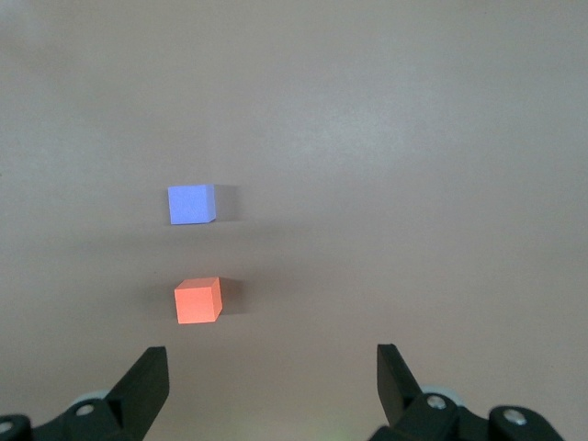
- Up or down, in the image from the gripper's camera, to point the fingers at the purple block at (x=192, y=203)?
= up
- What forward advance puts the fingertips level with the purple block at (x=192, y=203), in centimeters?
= 40.6
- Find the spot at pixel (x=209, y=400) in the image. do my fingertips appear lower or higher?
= higher
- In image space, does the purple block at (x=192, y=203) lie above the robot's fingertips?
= yes
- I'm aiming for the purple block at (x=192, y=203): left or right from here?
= left
